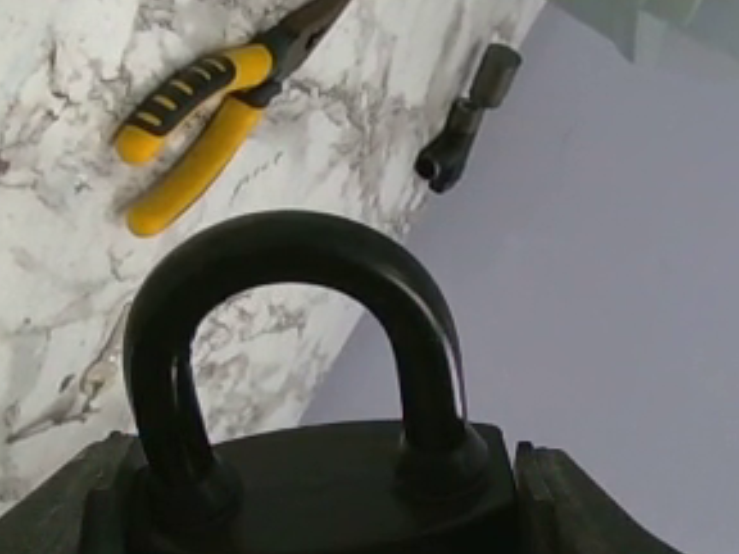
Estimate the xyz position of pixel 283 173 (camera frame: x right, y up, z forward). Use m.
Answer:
(-0.044, 0.052, 0.519)

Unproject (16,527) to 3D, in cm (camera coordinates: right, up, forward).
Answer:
(-3.7, -2.6, 10.3)

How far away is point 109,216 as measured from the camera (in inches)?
14.91

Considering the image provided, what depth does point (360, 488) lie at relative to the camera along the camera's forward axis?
13.5 centimetres

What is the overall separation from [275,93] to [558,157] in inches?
19.93

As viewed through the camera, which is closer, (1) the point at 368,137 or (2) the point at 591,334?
(1) the point at 368,137

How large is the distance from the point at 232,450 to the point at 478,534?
38 mm

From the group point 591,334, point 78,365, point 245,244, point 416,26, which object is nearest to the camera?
point 245,244

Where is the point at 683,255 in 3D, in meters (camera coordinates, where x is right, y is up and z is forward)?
(0.266, 0.018, 0.852)

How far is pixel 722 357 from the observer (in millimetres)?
833

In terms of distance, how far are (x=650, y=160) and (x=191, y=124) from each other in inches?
22.27

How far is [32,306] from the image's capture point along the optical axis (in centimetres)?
36.0

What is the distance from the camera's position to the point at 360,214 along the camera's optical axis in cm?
69.5

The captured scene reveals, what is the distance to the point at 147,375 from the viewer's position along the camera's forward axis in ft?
0.409

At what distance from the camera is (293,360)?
73.0 cm

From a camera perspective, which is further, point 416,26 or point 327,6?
point 416,26

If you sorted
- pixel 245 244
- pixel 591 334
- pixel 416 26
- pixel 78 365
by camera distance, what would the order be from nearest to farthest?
pixel 245 244 → pixel 78 365 → pixel 416 26 → pixel 591 334

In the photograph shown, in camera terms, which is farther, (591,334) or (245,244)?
(591,334)

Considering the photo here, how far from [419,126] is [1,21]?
0.462 metres

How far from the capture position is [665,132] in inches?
34.33

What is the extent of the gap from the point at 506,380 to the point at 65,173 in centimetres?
57.9

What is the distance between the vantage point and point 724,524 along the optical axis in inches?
31.92

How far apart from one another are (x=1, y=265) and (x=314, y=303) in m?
0.384
